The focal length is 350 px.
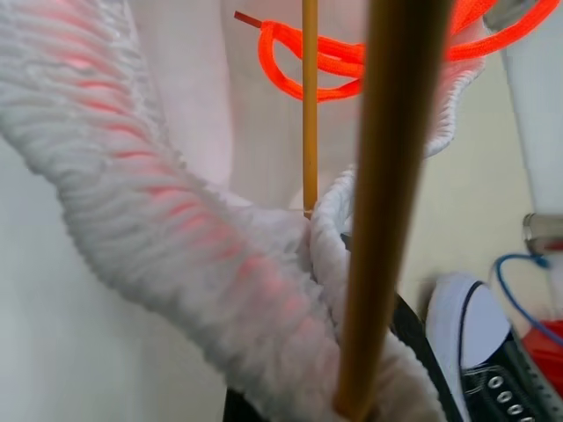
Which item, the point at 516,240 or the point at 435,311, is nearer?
the point at 435,311

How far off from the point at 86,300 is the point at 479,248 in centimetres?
40.9

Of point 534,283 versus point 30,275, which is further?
point 534,283

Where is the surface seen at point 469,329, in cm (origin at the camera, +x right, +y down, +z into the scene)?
(16.0, 10.0, 28.9)

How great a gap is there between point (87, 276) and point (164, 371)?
5.7 centimetres

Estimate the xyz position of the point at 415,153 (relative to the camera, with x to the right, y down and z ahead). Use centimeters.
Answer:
(2.7, -1.1, 6.8)

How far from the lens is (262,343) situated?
0.080 m

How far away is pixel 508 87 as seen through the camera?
1.689 ft

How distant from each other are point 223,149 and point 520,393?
0.321m

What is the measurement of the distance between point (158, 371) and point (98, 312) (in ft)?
0.131

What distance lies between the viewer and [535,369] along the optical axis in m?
0.298

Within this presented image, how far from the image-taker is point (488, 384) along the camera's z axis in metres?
0.291

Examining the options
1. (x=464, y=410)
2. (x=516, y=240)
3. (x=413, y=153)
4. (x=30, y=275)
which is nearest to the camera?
(x=413, y=153)

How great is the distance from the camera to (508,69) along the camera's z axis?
20.08 inches

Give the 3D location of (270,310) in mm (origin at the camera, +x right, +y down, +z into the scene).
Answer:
(-2, 24, 83)

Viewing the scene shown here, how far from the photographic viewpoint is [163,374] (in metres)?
0.162

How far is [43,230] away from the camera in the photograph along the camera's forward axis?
5.66 inches

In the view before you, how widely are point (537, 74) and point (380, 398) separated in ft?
1.918

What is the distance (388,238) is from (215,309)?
44 mm

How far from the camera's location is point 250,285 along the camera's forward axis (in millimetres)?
86

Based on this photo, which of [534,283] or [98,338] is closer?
[98,338]

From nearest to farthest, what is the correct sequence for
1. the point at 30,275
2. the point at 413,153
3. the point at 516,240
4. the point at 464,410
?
the point at 413,153 → the point at 30,275 → the point at 464,410 → the point at 516,240

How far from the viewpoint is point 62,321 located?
142 millimetres
